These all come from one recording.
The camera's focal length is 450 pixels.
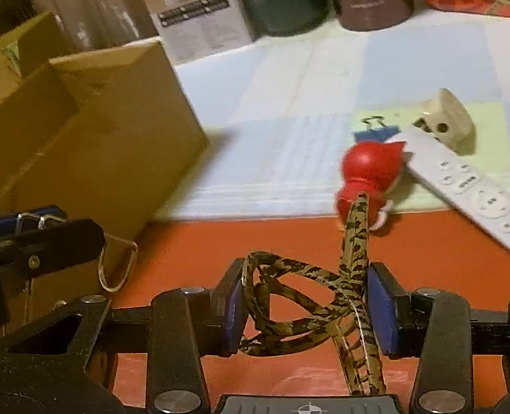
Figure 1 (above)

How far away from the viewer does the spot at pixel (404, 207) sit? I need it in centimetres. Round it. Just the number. 33
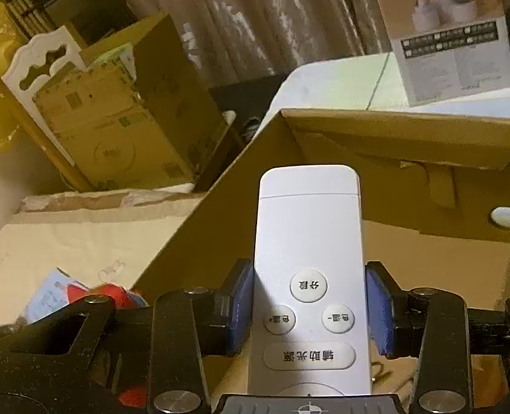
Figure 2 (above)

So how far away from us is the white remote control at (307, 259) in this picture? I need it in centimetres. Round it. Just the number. 14
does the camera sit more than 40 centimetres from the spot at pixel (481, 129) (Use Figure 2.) no
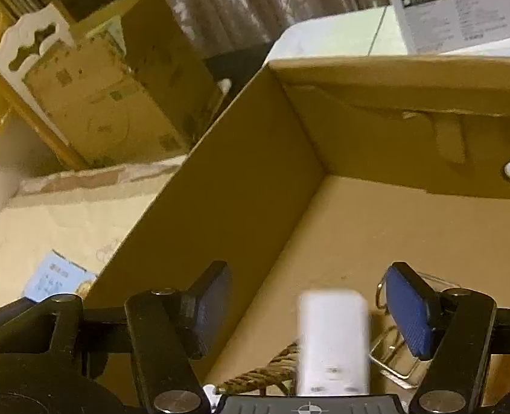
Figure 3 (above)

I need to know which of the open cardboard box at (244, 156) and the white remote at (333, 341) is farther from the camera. open cardboard box
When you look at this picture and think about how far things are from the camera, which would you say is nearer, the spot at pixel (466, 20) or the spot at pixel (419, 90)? spot at pixel (419, 90)
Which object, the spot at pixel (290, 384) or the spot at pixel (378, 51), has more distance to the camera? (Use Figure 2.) spot at pixel (378, 51)
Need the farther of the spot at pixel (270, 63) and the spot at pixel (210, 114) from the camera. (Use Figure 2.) spot at pixel (270, 63)
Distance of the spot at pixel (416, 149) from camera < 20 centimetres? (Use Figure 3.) no
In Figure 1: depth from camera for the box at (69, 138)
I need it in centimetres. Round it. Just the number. 34
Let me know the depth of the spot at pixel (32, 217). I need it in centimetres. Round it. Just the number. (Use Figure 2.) 139
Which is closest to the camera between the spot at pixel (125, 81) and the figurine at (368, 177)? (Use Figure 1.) figurine at (368, 177)
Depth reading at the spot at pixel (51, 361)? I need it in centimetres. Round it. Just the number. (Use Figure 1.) 7
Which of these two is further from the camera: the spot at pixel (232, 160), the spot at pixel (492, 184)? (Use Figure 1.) spot at pixel (232, 160)
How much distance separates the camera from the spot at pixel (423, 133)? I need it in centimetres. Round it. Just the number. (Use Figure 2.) 29
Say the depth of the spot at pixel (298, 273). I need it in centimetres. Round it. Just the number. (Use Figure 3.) 35
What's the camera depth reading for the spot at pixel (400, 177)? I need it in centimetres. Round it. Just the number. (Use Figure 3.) 35
